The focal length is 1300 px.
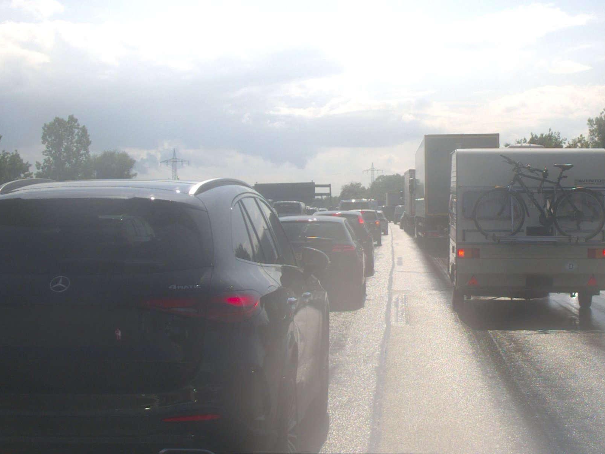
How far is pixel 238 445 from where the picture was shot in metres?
5.45

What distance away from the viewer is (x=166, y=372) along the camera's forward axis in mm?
5403

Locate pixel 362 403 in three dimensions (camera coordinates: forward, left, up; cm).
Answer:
(1013, -47, -137)

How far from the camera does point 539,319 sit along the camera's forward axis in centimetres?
1796

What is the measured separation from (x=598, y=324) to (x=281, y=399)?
12.4 metres

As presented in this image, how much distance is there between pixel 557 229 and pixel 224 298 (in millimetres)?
12848

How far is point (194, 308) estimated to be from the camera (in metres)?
5.47

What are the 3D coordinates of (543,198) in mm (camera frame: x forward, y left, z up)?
(17762, -3319, 383)

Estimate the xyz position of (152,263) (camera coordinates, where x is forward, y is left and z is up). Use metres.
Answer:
(6.49, 0.75, -0.18)

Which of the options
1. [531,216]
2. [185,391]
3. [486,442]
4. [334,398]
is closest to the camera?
[185,391]

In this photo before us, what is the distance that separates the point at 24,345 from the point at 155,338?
1.84 feet

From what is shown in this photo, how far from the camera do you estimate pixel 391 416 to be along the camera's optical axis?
9.19 m

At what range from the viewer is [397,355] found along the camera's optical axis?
1330cm

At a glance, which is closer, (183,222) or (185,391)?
(185,391)

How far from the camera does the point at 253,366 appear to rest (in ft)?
17.8

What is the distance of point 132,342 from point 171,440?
438mm

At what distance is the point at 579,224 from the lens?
17.8 m

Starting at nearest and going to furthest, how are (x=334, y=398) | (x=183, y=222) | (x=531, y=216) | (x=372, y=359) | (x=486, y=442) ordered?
(x=183, y=222)
(x=486, y=442)
(x=334, y=398)
(x=372, y=359)
(x=531, y=216)

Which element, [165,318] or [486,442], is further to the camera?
[486,442]

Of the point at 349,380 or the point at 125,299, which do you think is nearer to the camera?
the point at 125,299

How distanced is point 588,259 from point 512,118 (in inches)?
1050

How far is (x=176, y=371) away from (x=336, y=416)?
168 inches

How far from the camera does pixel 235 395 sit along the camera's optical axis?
5414 millimetres
